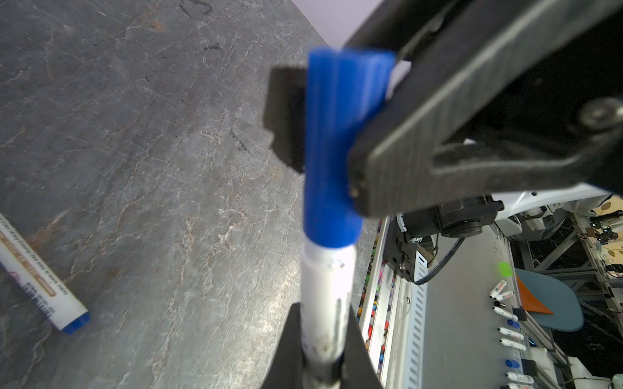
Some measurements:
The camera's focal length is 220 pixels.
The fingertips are 148 millimeters off the table.
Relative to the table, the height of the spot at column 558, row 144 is 234 millimeters.
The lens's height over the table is 235 millimeters.
